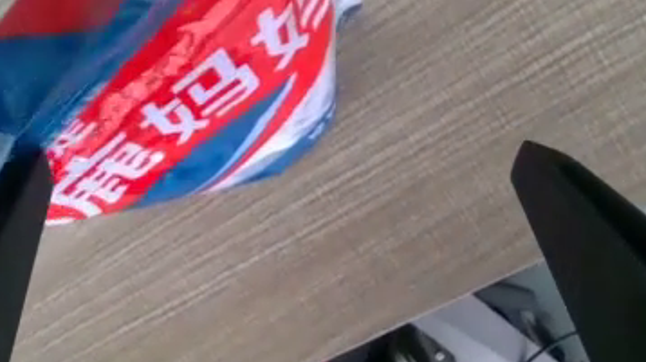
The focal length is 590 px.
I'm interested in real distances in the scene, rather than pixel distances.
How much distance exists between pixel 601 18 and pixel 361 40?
0.280 feet

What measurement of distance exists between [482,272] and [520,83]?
82 mm

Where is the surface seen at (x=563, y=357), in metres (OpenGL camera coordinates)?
(0.349, -0.261, -0.920)

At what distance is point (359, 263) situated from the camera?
0.874ft

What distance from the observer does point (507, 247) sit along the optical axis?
263 millimetres

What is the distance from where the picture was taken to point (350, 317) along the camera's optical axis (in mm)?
276

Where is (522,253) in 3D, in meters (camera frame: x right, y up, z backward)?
(0.083, -0.031, -0.264)

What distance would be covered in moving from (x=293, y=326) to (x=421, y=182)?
9.0cm

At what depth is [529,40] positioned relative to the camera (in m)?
0.24

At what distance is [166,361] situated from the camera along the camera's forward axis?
0.952 feet

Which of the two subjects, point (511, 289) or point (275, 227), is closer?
point (275, 227)

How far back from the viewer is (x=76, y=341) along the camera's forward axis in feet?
0.96

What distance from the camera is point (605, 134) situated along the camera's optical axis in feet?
0.81

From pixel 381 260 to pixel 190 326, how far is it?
0.10 meters

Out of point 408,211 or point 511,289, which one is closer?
point 408,211

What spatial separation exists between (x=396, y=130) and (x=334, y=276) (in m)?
0.07

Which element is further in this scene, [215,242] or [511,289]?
[511,289]

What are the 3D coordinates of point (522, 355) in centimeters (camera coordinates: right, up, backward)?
(28.5, -25.5, -90.1)

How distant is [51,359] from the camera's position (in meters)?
0.30

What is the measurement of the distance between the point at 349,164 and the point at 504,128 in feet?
0.20

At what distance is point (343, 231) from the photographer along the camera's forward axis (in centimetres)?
26.2
